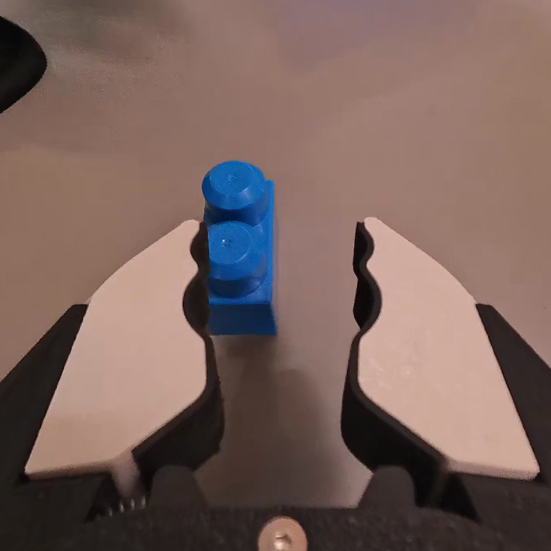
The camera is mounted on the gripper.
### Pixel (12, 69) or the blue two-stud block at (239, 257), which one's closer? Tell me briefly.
the blue two-stud block at (239, 257)

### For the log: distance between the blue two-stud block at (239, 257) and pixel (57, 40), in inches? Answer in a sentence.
That's roughly 11.4 inches.

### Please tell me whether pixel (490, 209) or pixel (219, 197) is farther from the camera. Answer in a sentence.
Pixel (490, 209) is deeper.

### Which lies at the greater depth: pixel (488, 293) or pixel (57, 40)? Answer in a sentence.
Pixel (57, 40) is further away.

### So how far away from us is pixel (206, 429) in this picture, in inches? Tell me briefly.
Looks like 2.9 inches.

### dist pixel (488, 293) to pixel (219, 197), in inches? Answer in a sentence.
That's roughly 5.4 inches.

